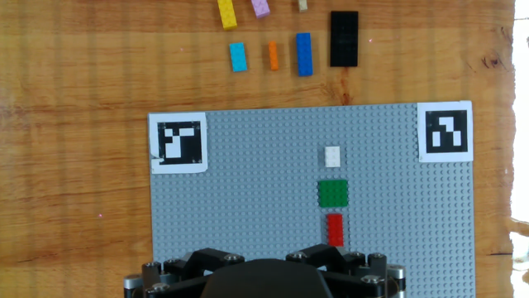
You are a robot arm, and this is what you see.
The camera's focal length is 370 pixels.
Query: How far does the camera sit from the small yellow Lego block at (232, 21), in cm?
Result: 43.2 centimeters from the camera.
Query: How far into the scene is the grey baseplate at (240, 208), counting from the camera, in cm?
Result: It's 44.3 centimeters away.
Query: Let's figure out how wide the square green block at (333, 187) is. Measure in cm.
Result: roughly 3.3 centimeters
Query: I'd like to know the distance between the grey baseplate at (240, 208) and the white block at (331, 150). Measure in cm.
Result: I'd say 12.8 centimeters.
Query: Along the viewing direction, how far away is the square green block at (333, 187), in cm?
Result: 44.2 centimeters or so.
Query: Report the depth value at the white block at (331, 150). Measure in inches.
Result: The white block at (331, 150) sits about 17.1 inches away.
